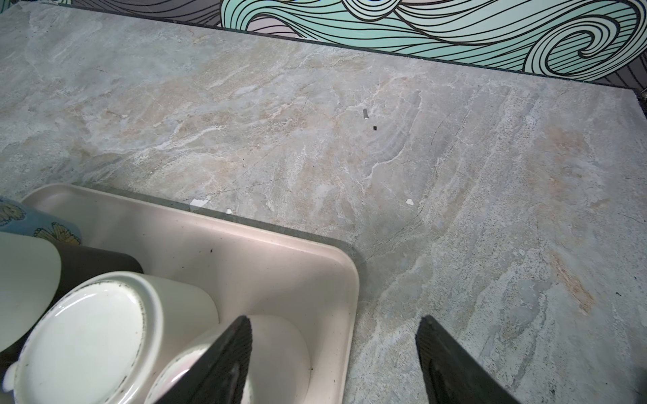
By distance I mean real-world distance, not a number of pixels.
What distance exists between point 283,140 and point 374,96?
0.495 feet

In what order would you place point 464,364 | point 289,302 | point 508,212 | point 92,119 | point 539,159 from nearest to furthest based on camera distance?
point 464,364, point 289,302, point 508,212, point 539,159, point 92,119

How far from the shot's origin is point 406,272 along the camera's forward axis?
0.231m

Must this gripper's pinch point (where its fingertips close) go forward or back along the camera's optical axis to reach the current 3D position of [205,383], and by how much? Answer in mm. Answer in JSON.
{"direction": "back", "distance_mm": 32}

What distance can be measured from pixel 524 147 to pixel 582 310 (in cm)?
18.3

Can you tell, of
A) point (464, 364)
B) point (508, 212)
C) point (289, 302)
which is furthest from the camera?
point (508, 212)

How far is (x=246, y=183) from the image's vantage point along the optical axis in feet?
0.908

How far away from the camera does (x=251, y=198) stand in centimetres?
26.8

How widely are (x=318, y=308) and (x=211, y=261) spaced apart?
11.8 centimetres

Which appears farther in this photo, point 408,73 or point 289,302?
point 408,73

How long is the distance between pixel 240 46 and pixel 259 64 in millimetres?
60

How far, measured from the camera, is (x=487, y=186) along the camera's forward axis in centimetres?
27.5

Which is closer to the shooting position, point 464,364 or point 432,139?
point 464,364

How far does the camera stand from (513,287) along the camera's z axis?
8.87 inches

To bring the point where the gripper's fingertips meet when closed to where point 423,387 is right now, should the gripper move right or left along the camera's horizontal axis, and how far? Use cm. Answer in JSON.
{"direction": "right", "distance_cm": 7.7}

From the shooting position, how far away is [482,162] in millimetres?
289

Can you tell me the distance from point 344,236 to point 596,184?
312 mm

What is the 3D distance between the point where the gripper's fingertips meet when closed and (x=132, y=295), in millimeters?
135

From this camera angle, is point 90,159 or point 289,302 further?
point 90,159

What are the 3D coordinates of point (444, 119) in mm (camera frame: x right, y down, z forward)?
(158, -104, 321)

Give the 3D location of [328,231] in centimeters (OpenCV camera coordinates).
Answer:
(-0.4, 3.4, 25.0)

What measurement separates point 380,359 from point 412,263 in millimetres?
88

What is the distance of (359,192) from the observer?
272mm

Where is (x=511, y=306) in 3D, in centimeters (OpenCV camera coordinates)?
(17.1, 9.7, 21.8)

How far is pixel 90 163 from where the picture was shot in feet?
0.950

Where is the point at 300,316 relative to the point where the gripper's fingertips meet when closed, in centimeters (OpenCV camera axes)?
(-2.9, 5.2, 11.7)

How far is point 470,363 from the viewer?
2.72 inches
